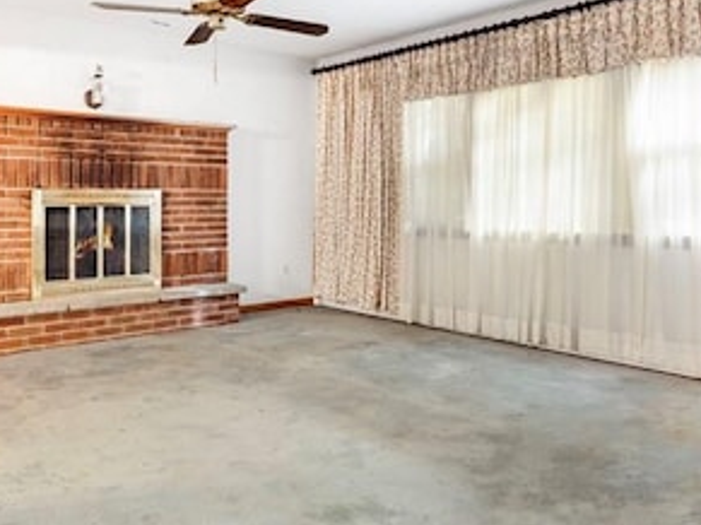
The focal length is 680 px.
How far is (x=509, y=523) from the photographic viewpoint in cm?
234

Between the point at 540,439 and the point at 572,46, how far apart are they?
2818 millimetres

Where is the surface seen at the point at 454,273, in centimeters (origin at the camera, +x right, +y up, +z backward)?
(89, -7, -575)

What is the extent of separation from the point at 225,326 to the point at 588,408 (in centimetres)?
332

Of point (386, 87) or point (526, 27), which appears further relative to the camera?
point (386, 87)

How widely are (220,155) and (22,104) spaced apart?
1.70 meters

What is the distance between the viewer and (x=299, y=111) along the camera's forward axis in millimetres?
7002

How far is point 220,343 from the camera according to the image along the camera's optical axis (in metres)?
5.26

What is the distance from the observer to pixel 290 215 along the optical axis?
7028 mm

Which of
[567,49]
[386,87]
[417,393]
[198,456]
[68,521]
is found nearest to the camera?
[68,521]

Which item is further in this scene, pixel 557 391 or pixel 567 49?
pixel 567 49

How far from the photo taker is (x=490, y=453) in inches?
117

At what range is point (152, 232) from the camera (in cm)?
592

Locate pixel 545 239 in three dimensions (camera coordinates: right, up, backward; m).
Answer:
(1.46, 0.19, -5.00)

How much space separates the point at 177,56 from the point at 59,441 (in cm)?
395

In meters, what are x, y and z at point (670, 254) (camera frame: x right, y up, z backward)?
(2.04, 0.07, -4.23)

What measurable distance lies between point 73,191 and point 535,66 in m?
3.74

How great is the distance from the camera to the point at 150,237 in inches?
233

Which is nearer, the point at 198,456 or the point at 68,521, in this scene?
the point at 68,521

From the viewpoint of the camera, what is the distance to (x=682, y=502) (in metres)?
2.49

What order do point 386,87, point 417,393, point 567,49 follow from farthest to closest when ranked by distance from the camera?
point 386,87
point 567,49
point 417,393

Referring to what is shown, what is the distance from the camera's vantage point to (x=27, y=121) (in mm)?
5211

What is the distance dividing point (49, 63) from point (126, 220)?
1.39 meters
